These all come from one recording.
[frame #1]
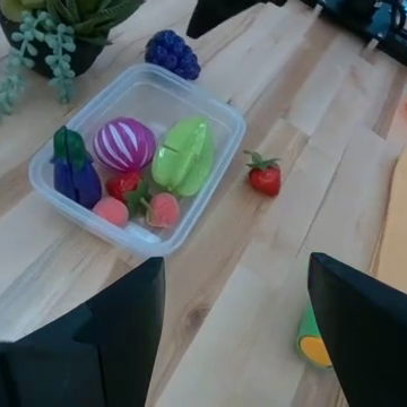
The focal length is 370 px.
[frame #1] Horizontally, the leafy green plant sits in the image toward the left.
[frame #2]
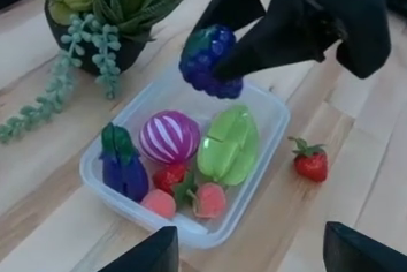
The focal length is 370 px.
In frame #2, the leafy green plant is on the left.
